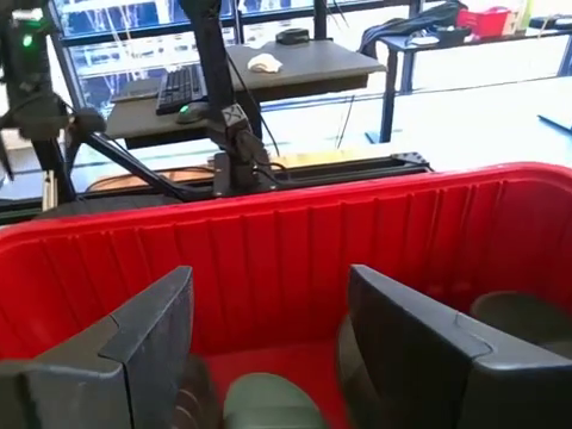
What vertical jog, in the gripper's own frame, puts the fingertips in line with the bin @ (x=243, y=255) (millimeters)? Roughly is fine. Down 118 mm.
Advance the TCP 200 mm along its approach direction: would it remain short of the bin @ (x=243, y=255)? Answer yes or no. Yes.
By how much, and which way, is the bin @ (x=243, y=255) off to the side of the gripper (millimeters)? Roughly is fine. Left 7 mm.
